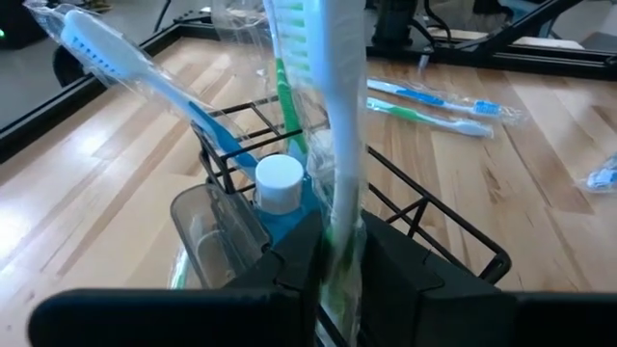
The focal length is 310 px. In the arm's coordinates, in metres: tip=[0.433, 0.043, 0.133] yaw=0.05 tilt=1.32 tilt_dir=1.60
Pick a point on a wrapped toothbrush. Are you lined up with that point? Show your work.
Wrapped toothbrush: pixel (339, 145)
Going straight down, the gripper lands at: (339, 230)
Gap right in the image ≈ -0.005 m
Gap up in the image ≈ -0.011 m (measured in the arm's xy plane; from this camera angle, the point appears above the landing spot)
Image right, in the arm's axes = (cos(yaw), sin(yaw)) = (cos(0.05), sin(0.05)) = (0.999, 0.050)
Image up, in the arm's axes = (-sin(yaw), cos(yaw)) = (-0.050, 0.999)
Move = gap right × image right + gap up × image up = -0.005 × (0.999, 0.050) + (-0.011) × (-0.050, 0.999) = (-0.004, -0.011) m
Goal = tip + move = (0.433, 0.043) + (-0.004, -0.011) = (0.429, 0.032) m
Distance to move = √((-0.004)² + (-0.011)²) = 0.012 m
Lined up (within 0.02 m)? 0.012 < 0.02, so yes
